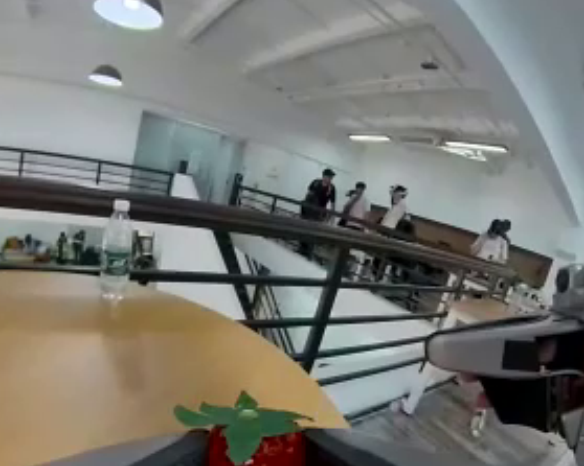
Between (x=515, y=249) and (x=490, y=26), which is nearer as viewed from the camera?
(x=490, y=26)

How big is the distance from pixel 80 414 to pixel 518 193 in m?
7.13

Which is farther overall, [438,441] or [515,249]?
[515,249]

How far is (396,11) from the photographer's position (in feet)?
11.44

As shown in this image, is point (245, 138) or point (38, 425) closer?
point (38, 425)

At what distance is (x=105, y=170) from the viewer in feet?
18.59

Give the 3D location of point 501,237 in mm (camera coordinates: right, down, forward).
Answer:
(2905, -3, 4074)

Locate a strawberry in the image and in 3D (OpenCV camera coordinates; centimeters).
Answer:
(252,462), at (-1.1, 7.3, 8.3)

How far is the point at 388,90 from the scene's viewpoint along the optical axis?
5523 mm

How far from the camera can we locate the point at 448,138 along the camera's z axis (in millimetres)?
6083

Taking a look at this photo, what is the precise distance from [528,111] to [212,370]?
2739 millimetres

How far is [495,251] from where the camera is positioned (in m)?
3.99

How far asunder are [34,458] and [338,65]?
635.2 centimetres

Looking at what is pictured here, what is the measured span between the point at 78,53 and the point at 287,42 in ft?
12.42

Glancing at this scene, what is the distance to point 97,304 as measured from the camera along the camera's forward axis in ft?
2.02

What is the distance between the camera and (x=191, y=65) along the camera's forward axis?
19.791 feet

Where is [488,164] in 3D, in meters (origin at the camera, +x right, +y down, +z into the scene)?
(3.940, -1.444, 5.957)

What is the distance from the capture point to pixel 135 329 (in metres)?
0.56
